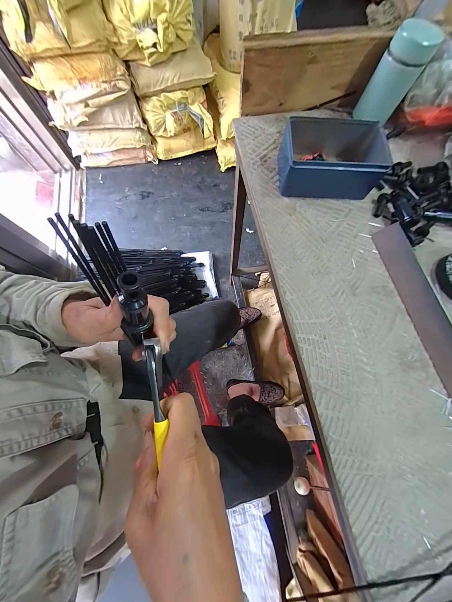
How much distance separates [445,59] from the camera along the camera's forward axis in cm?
34.3

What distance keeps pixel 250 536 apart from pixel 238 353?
2.190 ft

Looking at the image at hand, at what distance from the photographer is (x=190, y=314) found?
0.48 m

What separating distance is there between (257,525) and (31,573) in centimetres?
95.3

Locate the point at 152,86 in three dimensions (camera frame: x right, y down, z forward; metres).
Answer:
(-0.400, -1.166, 1.142)

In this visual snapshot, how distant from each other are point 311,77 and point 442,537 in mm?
655

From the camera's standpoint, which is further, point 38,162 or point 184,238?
point 38,162

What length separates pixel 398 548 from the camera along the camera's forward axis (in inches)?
8.48

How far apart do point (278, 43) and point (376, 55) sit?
0.567 feet

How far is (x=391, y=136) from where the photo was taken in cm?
39.2

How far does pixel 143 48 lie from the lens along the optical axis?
39.90 inches

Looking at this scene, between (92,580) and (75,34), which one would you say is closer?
(92,580)

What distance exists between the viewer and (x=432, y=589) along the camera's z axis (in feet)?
0.67

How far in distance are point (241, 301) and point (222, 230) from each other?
1.791 ft

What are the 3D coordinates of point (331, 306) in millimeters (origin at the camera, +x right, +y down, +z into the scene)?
(146, 8, 291)

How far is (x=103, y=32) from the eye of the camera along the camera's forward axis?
3.335ft

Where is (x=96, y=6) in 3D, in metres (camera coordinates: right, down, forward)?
(-0.591, -1.345, 0.961)

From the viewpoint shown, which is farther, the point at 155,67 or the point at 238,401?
the point at 155,67

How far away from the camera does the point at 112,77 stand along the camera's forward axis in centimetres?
110.0

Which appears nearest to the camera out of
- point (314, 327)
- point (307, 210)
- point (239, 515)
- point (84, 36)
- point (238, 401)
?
point (314, 327)

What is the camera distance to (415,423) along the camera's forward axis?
25.1 cm

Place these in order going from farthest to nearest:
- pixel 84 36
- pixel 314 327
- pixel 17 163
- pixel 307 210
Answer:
pixel 17 163, pixel 84 36, pixel 307 210, pixel 314 327

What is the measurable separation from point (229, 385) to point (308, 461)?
50.2 centimetres
